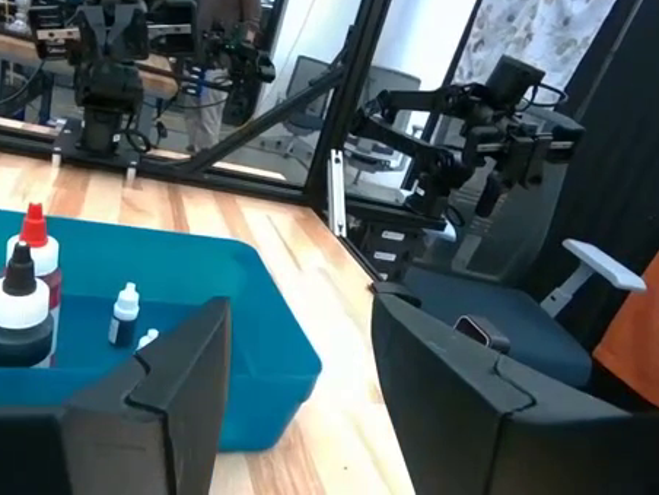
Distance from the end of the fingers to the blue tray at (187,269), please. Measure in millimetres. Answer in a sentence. Measured at the fingertips, my distance to the blue tray is 331 mm.
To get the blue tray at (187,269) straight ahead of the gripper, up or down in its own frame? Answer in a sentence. To aim directly at the blue tray at (187,269), the end effector must shift, in its own frame, down.
